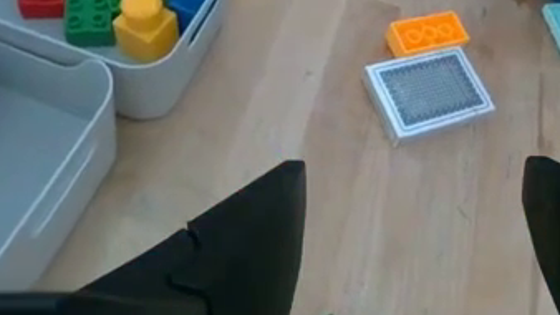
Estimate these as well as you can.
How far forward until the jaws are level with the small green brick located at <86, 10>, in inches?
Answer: 11.5
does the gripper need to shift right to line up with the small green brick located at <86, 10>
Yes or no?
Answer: No.
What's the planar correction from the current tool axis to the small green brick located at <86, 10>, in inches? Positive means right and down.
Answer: (-8.4, 1.2)
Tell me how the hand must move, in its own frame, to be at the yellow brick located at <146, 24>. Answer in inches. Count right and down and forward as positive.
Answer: (-6.2, 1.3, 10.2)
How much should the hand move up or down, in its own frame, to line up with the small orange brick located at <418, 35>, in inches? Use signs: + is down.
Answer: 2.5
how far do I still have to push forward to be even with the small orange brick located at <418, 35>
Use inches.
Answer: 13.5
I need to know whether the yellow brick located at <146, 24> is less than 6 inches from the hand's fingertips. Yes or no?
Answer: No.
